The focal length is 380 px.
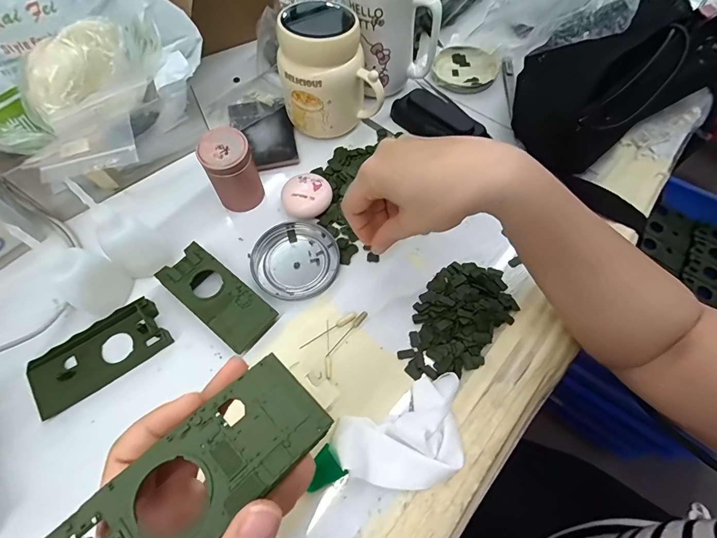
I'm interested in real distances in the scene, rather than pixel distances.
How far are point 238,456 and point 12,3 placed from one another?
0.43 m

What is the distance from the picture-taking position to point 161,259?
33.4 cm

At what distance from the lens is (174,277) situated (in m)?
0.32

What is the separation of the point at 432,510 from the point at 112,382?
0.27 meters

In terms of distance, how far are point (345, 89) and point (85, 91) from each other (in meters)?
0.23

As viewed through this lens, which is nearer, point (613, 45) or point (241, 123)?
point (613, 45)

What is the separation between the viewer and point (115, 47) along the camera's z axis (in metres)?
0.32

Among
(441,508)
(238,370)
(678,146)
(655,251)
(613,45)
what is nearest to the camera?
(238,370)

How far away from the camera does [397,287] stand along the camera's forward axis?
342 millimetres

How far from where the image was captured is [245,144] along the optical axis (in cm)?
33.4

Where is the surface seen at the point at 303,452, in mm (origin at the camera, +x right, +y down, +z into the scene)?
(-24, 79, 162)

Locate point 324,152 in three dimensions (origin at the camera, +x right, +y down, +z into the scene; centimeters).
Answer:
(-3.8, -12.8, 41.3)

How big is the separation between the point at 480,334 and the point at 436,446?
0.306 ft

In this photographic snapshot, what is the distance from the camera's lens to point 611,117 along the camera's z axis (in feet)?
1.13

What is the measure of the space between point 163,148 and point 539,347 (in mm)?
409

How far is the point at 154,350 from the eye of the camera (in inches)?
12.38

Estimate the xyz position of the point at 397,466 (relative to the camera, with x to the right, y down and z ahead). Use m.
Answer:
(0.028, 0.140, 0.266)

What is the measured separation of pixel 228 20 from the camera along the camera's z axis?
18.40 inches

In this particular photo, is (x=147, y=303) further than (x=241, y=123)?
No

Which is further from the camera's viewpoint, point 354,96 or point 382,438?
point 354,96

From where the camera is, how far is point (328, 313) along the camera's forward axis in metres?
0.33

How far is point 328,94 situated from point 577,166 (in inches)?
9.90

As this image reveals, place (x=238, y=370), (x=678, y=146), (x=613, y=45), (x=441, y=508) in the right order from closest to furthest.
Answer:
(x=238, y=370) < (x=441, y=508) < (x=613, y=45) < (x=678, y=146)
